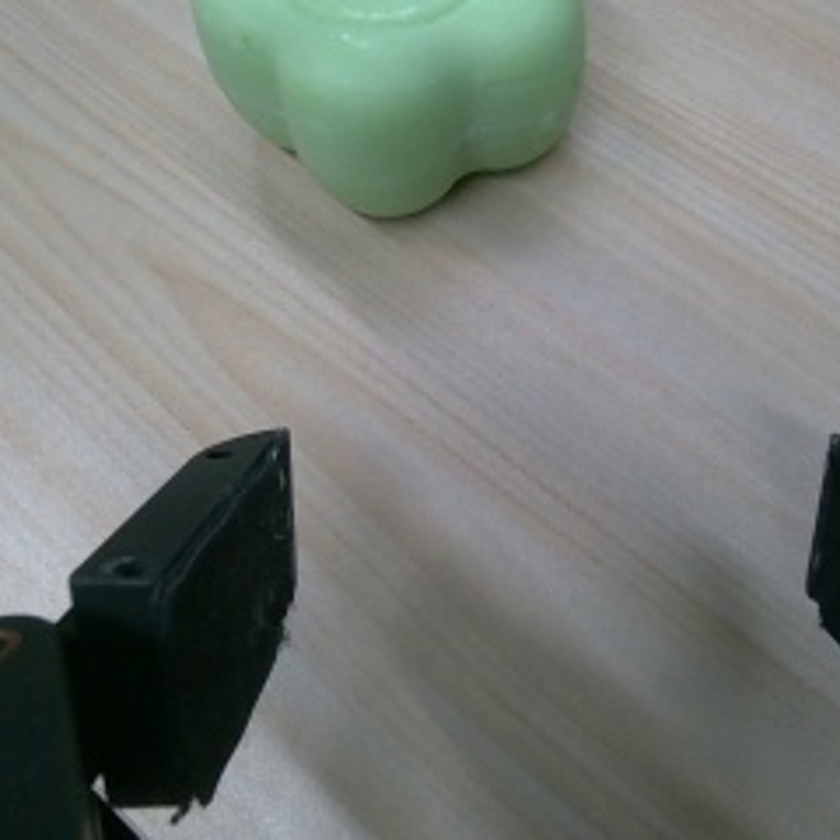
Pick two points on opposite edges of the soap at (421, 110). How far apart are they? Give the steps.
Real span ≈ 5.8 cm
Edge pixels: (239, 110), (572, 110)
Span in pixels = 572 - 239 = 333 px
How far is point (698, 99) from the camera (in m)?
0.15
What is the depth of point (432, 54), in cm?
11.2
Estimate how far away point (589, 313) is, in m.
0.14
